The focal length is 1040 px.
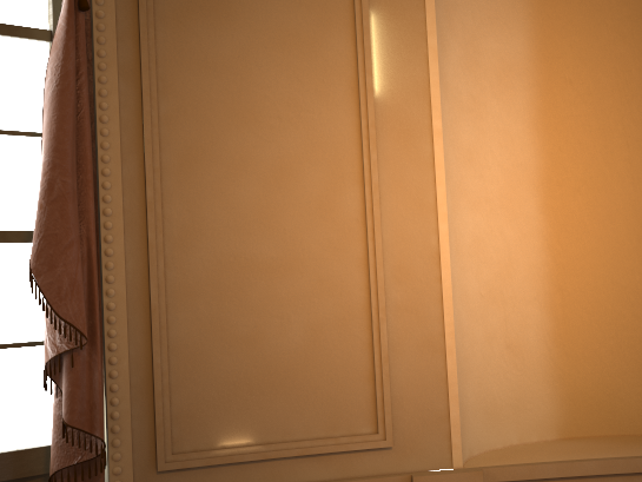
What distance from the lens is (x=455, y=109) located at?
352cm

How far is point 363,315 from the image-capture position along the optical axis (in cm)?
325

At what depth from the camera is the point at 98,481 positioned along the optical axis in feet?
10.2

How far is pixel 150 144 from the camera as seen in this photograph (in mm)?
3158

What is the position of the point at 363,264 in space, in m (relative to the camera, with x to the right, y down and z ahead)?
(0.13, 0.07, 3.26)

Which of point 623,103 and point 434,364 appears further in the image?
point 623,103

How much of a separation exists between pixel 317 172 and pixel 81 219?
71cm

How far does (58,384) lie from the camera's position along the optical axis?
10.2ft

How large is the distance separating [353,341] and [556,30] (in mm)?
1406

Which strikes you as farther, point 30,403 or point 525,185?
point 525,185

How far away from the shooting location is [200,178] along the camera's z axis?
3207 mm

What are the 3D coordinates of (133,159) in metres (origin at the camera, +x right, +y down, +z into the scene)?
(-0.54, -0.24, 3.17)

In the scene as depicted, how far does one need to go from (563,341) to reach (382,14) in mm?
1321

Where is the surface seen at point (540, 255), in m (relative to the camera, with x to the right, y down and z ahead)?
(0.78, 0.05, 3.69)

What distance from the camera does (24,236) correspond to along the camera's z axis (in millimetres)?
3254

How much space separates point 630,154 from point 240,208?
141 cm

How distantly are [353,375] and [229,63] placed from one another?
3.38 feet

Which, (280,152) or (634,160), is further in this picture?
(634,160)

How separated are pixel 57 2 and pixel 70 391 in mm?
1212

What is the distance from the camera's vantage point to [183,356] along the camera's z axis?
3162mm

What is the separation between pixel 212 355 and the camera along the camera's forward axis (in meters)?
3.18
